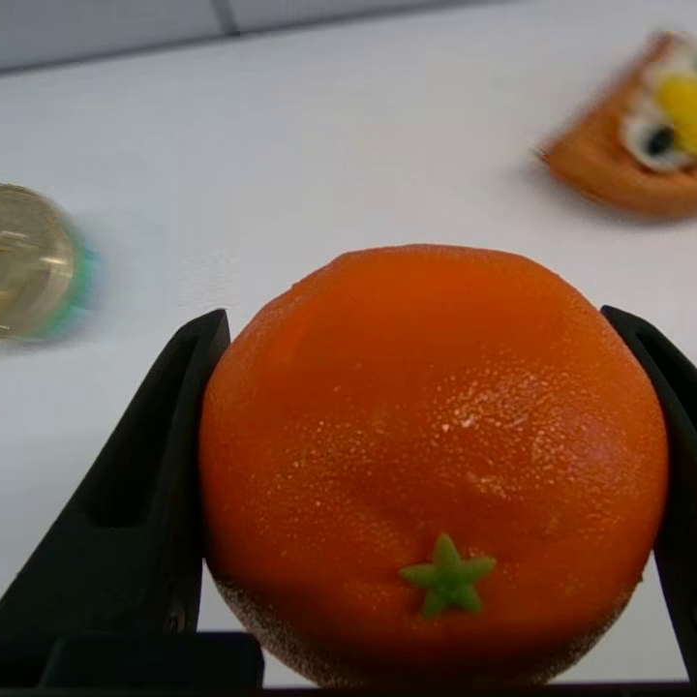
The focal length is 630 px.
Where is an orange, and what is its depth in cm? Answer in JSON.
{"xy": [430, 419], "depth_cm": 7.0}
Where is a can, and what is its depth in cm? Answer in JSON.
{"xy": [4, 259], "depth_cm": 25.8}
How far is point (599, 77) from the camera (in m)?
0.309
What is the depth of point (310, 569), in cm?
7.4
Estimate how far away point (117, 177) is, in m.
0.299
